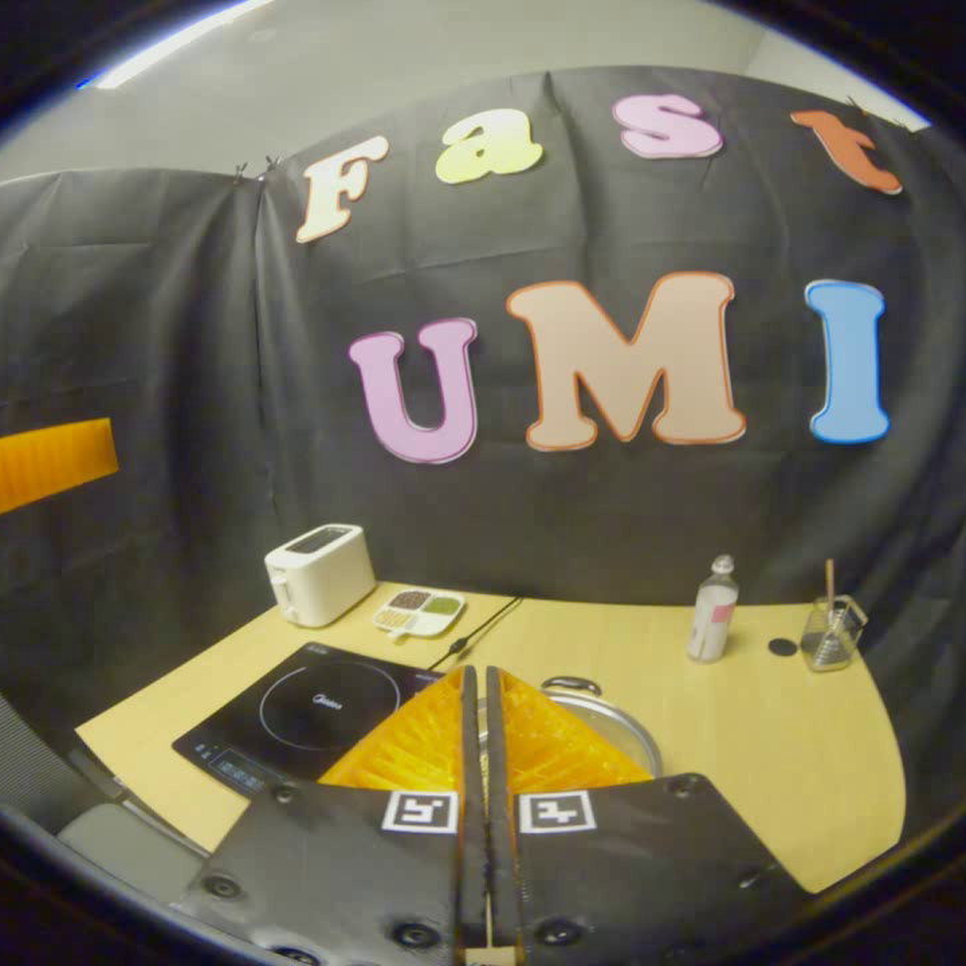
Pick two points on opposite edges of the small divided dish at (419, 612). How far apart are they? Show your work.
Actual size ≈ 17.0 cm
Edge pixels: (374, 613), (463, 613)
Size in pixels = 463 − 374 = 89 px
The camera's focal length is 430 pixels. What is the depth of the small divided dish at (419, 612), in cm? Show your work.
Distance from the camera = focal length × actual size ÷ size in pixels = 430 × 17.0 ÷ 89 = 82.1 cm
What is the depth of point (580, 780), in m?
0.076
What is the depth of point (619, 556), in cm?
76.3
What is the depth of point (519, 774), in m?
0.079
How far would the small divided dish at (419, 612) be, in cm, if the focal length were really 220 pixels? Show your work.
Distance from the camera = focal length × actual size ÷ size in pixels = 220 × 17.0 ÷ 89 = 42.0 cm
